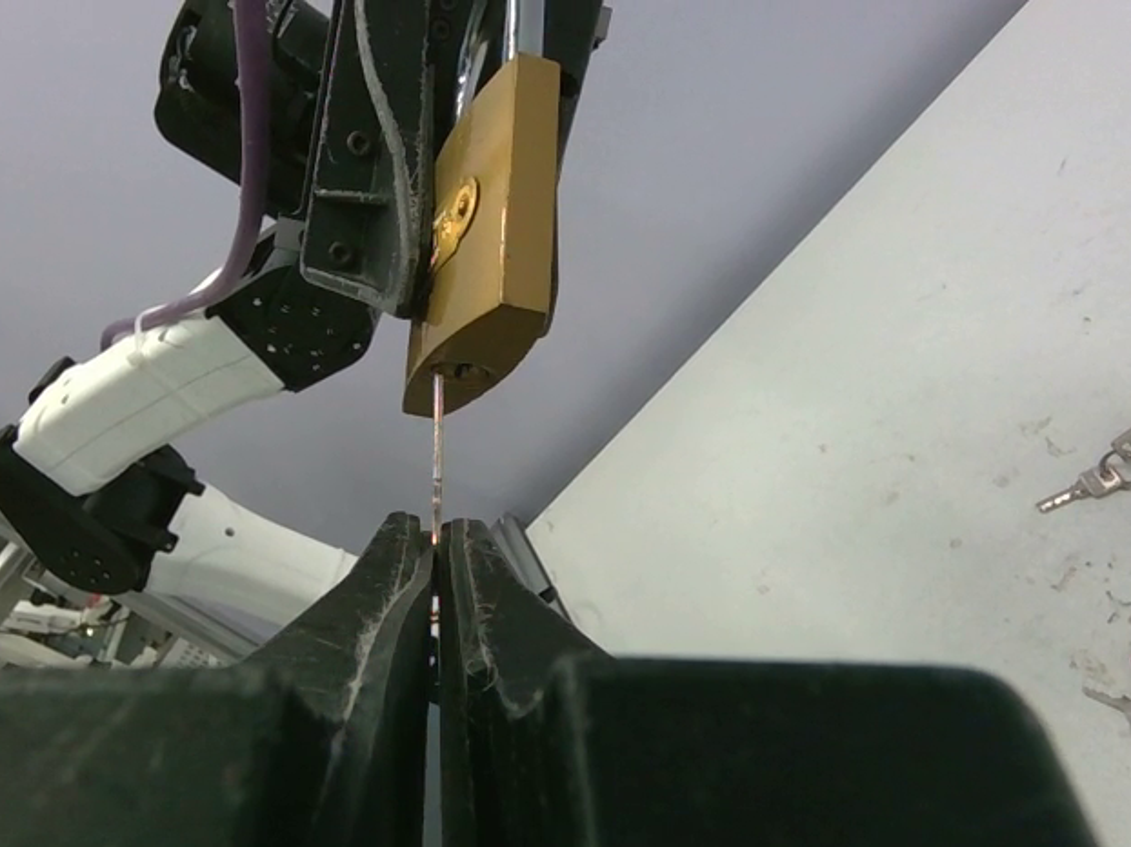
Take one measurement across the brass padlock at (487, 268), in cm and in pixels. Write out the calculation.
Actual size ≈ 6.8 cm
Edge pixels: (467, 402), (519, 55)
Size in pixels = √((519 - 467)² + (402 - 55)²) = 351 px
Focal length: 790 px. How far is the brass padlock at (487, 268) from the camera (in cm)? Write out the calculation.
Distance = focal length × actual size / size in pixels = 790 × 6.8 / 351 = 15.3 cm
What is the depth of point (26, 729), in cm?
3.2
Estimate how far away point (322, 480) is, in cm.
82.5
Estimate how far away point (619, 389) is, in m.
0.842
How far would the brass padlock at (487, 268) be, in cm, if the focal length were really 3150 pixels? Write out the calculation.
Distance = focal length × actual size / size in pixels = 3150 × 6.8 / 351 = 61.0 cm
